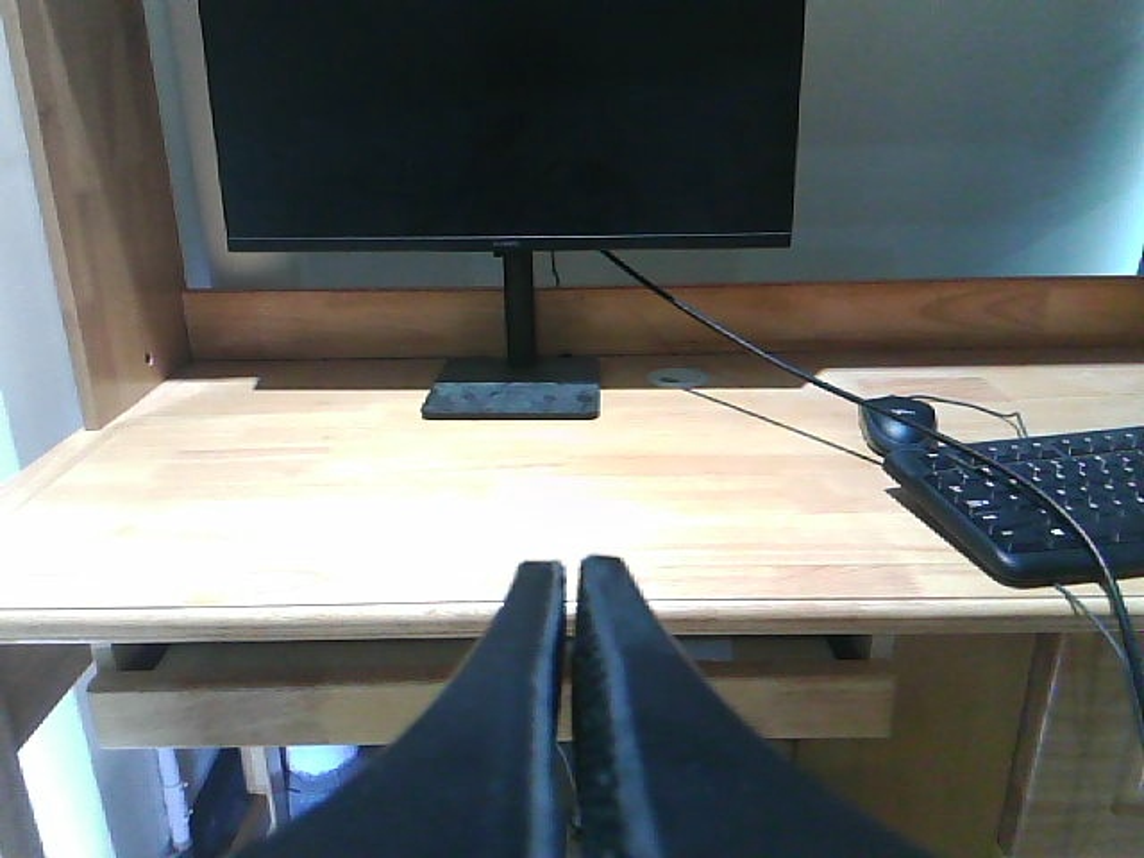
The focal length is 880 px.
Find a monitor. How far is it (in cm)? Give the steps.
Location: (501, 117)
Edge pixels: (224, 210), (792, 210)
Apparent size = 792 - 224 = 568 px
Actual size ≈ 52.2 cm
Distance from the camera = focal length × actual size / apparent size = 880 × 52.2 / 568 = 80.9 cm
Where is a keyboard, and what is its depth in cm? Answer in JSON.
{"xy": [1112, 492], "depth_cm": 61.0}
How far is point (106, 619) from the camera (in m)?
0.535
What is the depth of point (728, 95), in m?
0.791
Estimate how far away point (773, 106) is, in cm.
79.4
